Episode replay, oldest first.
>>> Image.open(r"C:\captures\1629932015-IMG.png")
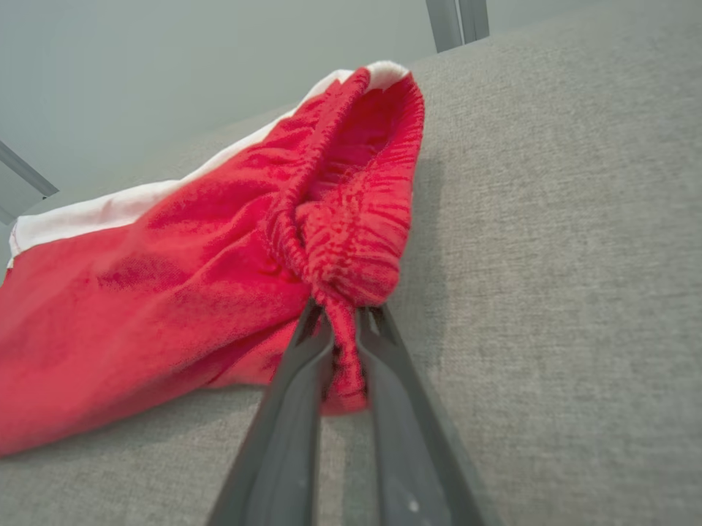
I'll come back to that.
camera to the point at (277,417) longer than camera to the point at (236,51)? no
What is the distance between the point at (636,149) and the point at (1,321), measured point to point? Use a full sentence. The distance from the point at (636,149) to the point at (1,321) is 0.31 m.
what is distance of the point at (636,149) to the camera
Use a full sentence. From where the picture was taken, the point at (636,149) is about 0.13 m away.
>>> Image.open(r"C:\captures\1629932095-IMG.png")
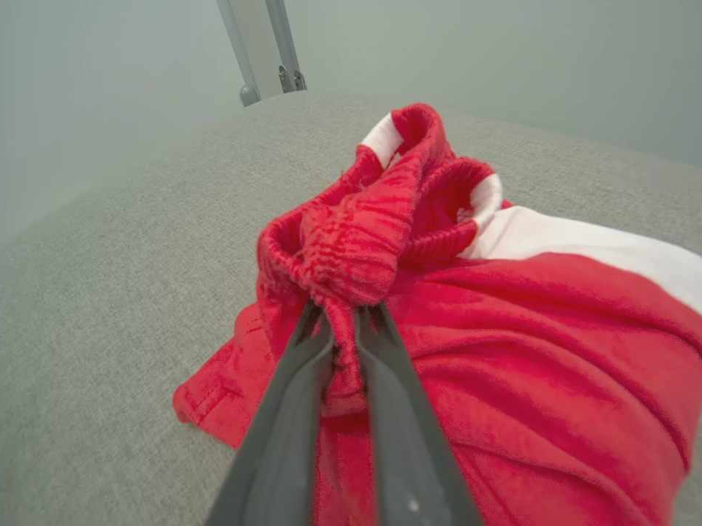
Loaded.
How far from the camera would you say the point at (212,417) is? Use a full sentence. Along the camera's viewing axis, the point at (212,417) is 0.15 m out.
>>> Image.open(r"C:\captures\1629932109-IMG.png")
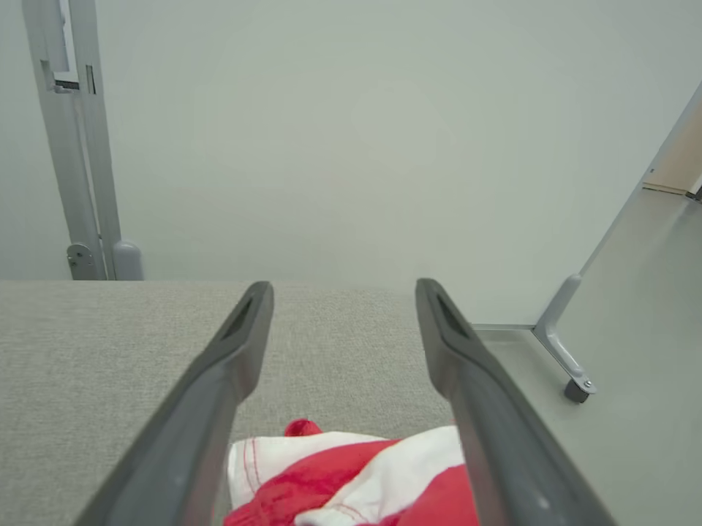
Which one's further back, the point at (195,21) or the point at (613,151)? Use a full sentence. Between the point at (195,21) and the point at (613,151), the object deeper in the scene is the point at (613,151).
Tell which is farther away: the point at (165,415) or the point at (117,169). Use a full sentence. Given the point at (165,415) and the point at (117,169), the farther one from the lens is the point at (117,169).
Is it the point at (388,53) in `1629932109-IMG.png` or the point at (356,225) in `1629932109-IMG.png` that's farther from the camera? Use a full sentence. As for the point at (388,53) in `1629932109-IMG.png` and the point at (356,225) in `1629932109-IMG.png`, the farther away is the point at (356,225) in `1629932109-IMG.png`.
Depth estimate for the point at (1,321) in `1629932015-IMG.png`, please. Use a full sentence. Along the camera's viewing axis, the point at (1,321) in `1629932015-IMG.png` is 0.19 m out.
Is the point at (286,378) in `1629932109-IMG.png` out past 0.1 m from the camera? yes
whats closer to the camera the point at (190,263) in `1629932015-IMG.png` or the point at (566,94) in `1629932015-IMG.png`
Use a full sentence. In the depth comparison of the point at (190,263) in `1629932015-IMG.png` and the point at (566,94) in `1629932015-IMG.png`, the closer one is the point at (190,263) in `1629932015-IMG.png`.
